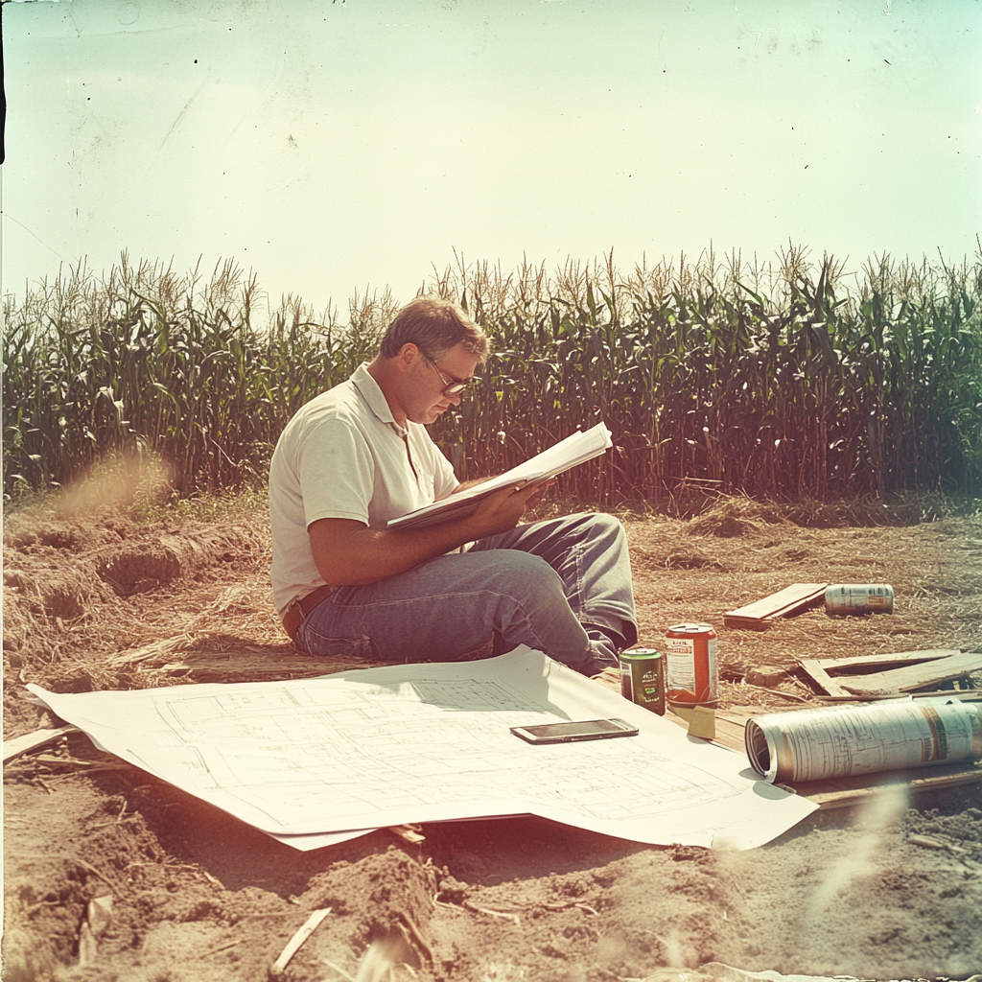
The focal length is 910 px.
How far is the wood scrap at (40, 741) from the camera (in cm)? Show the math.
Edges: (2, 759), (77, 727)
Real size ≈ 16.1 cm
Size in pixels = √((77 − 2)² + (759 − 727)²) = 82 px
Depth = focal length × real size / size in pixels = 910 × 16.1 / 82 = 178.7 cm
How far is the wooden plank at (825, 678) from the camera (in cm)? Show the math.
Edges: (804, 659), (843, 698)
Real size ≈ 15.8 cm
Size in pixels = √((843 − 804)² + (698 − 659)²) = 55 px
Depth = focal length × real size / size in pixels = 910 × 15.8 / 55 = 261.4 cm
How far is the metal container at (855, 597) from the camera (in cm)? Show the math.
Edges: (825, 600), (893, 599)
Real size ≈ 27.5 cm
Size in pixels = √((893 − 825)² + (600 − 599)²) = 68 px
Depth = focal length × real size / size in pixels = 910 × 27.5 / 68 = 368.0 cm
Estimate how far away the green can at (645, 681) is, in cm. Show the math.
Edges: (653, 648), (657, 714)
Real size ≈ 14.9 cm
Size in pixels = √((657 − 653)² + (714 − 648)²) = 66 px
Depth = focal length × real size / size in pixels = 910 × 14.9 / 66 = 205.4 cm
